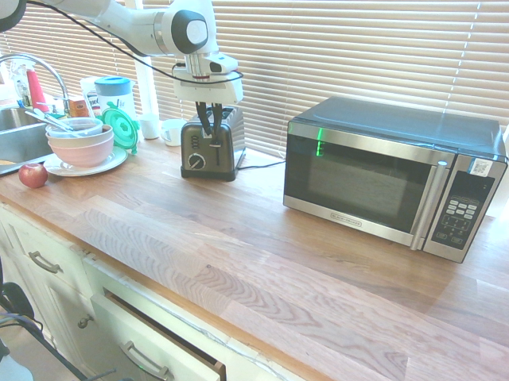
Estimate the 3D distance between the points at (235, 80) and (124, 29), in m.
0.256
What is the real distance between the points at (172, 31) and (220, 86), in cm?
18.1
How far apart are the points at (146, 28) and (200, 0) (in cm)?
13.2
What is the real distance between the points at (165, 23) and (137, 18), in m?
0.078
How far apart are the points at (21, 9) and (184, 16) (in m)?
0.341
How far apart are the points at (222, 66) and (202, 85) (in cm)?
9.5
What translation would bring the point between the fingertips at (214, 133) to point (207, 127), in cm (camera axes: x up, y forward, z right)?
1.6, -1.0, -1.9
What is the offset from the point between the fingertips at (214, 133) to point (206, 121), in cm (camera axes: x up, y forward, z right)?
3.0, -1.9, -2.0
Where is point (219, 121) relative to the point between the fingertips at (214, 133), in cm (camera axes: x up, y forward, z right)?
2.5, -4.2, 1.8
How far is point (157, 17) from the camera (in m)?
0.641
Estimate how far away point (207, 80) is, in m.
0.792
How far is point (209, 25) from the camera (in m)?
0.716
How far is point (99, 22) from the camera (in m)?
0.596
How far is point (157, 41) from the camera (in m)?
0.660
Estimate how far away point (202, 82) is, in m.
0.802
